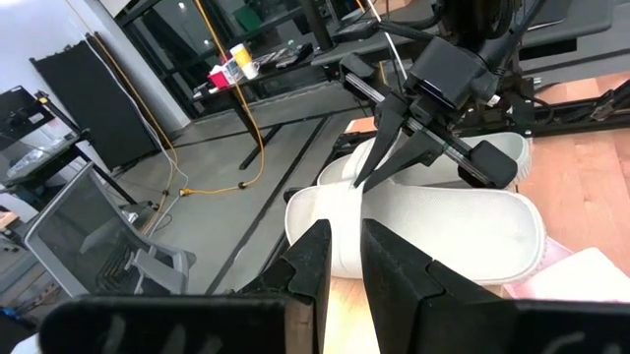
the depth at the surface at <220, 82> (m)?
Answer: 2.47 meters
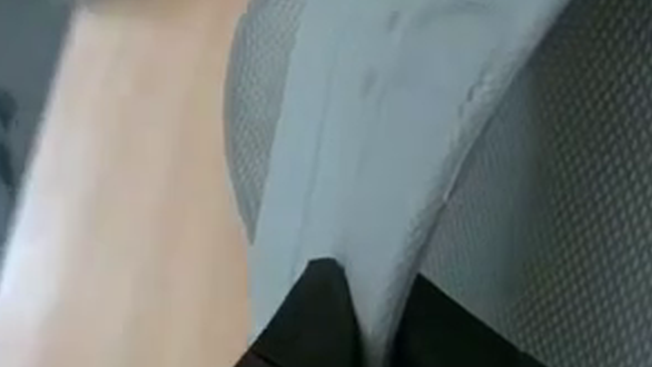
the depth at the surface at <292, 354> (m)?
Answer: 0.07 meters
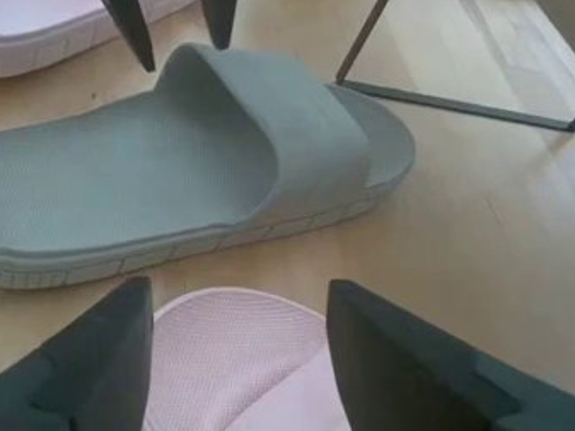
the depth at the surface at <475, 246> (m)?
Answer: 0.35 meters
